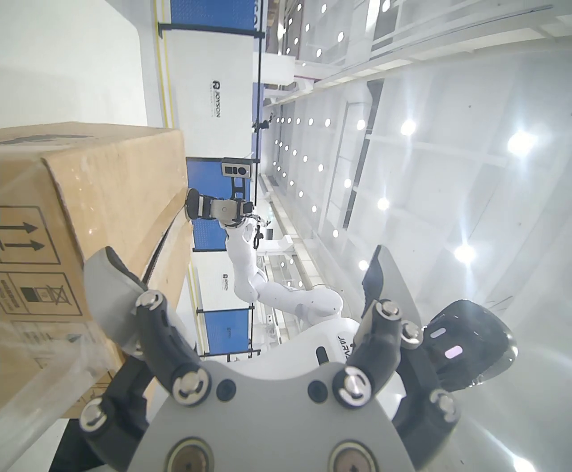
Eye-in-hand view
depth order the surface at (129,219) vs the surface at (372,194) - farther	surface at (372,194)
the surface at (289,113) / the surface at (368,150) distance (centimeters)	335
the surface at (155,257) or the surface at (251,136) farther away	surface at (251,136)
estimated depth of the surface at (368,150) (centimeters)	510
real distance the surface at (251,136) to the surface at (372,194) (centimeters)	357
